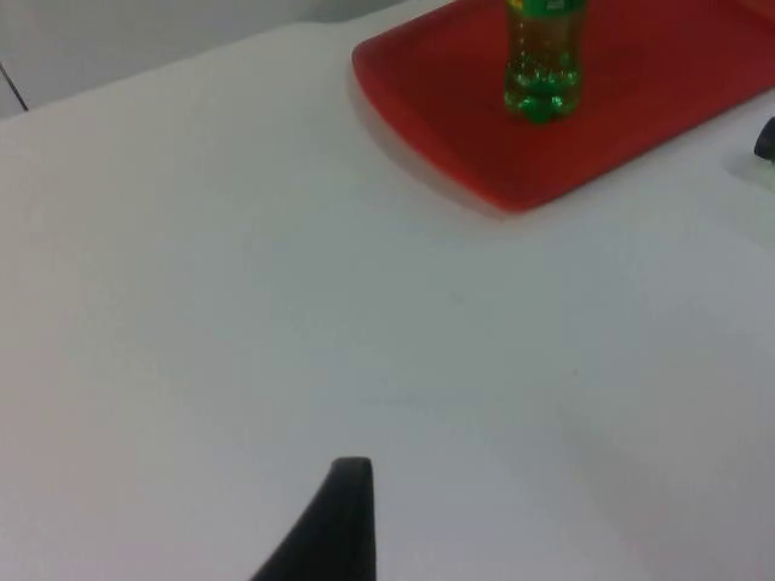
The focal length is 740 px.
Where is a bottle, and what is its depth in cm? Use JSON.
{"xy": [541, 91], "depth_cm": 57.9}
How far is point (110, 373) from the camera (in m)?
0.50
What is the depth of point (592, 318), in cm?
48.1
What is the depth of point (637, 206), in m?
0.54
